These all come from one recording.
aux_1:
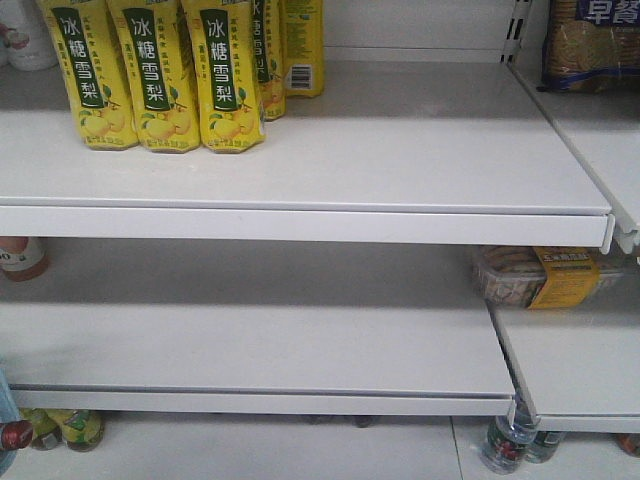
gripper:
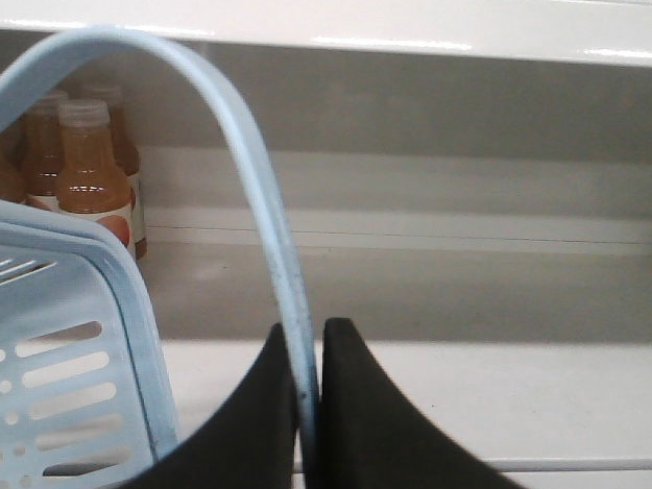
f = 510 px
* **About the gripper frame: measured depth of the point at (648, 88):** 61 centimetres
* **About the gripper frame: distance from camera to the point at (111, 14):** 23 centimetres
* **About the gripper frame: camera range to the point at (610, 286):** 63 centimetres
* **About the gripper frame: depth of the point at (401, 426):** 8 centimetres
